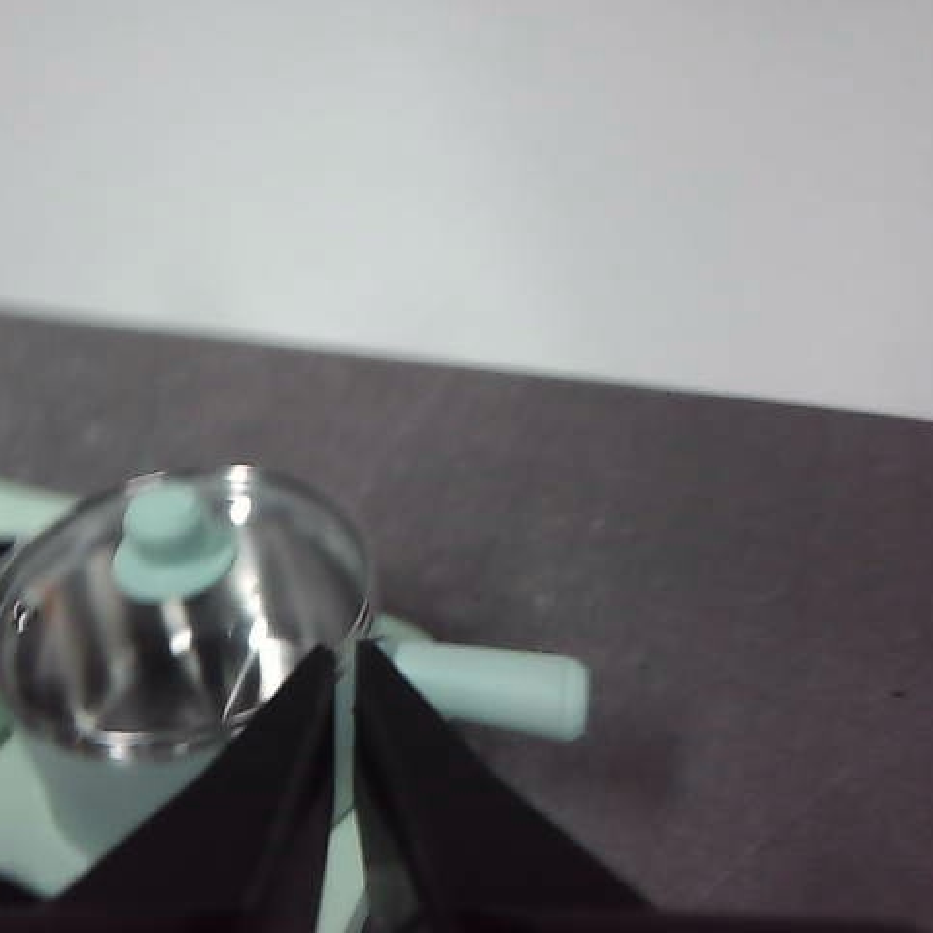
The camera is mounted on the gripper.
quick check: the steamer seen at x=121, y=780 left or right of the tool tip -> left
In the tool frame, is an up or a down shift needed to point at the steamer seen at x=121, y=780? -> down
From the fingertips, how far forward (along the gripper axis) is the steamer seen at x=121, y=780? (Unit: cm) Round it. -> roughly 14cm
